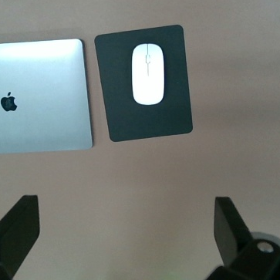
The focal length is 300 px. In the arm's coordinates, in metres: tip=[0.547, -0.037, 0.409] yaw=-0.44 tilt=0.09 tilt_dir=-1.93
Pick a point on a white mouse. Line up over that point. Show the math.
White mouse: pixel (148, 72)
Going straight down, the gripper lands at: (138, 95)
Offset right in the image ≈ 0.019 m
Offset up in the image ≈ 0.041 m
Image right, in the arm's axes = (cos(yaw), sin(yaw)) = (cos(-0.44), sin(-0.44)) = (0.905, -0.426)
Image up, in the arm's axes = (-sin(yaw), cos(yaw)) = (0.426, 0.905)
Move = offset right × image right + offset up × image up = 0.019 × (0.905, -0.426) + 0.041 × (0.426, 0.905) = (0.035, 0.029) m
Target = tip + move = (0.547, -0.037) + (0.035, 0.029) = (0.582, -0.008) m
Distance to move = √(0.035² + 0.029²) = 0.045 m
Lined up to begin with (within 0.02 m)? 0.045 ≥ 0.02, so no
